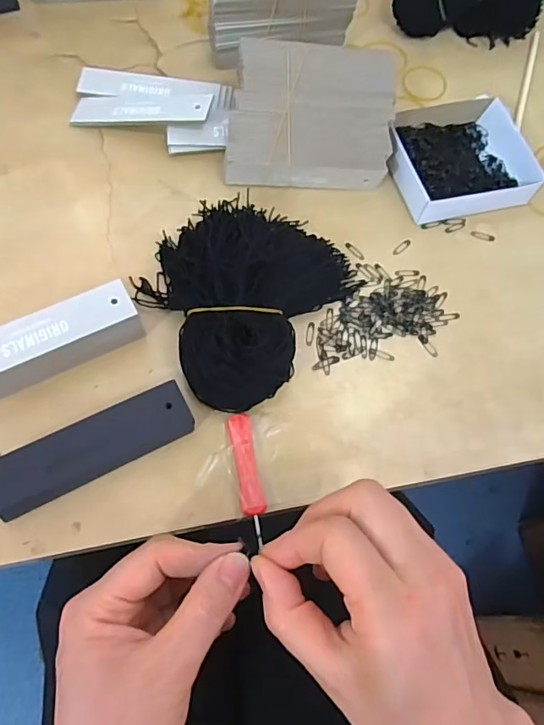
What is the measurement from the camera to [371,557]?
0.669 ft

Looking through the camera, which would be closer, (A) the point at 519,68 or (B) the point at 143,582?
(B) the point at 143,582

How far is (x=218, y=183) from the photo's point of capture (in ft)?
1.36

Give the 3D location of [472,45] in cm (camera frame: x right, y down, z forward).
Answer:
(20.4, -32.4, 52.6)

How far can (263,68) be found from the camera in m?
0.39

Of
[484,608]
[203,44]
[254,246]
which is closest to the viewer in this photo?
[254,246]

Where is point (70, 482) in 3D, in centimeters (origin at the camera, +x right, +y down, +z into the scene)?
(-12.3, 7.4, 29.2)

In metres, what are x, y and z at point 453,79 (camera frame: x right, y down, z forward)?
(0.176, -0.277, 0.502)

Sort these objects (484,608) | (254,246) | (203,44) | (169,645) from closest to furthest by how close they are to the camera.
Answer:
(169,645), (254,246), (203,44), (484,608)

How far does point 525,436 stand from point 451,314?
10.2cm

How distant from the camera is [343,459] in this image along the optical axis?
328mm

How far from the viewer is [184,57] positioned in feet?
1.57

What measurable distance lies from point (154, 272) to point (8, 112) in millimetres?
214

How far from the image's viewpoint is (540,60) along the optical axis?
1.703 ft

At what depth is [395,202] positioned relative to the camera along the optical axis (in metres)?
0.43

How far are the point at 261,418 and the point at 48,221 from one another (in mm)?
233

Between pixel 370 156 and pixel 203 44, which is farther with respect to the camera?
pixel 203 44

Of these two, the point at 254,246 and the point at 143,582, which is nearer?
the point at 143,582

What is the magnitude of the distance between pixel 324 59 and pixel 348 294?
195 mm

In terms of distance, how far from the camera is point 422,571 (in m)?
0.20

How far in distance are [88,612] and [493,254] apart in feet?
1.26

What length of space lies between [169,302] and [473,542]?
952mm

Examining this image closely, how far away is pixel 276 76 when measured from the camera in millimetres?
394
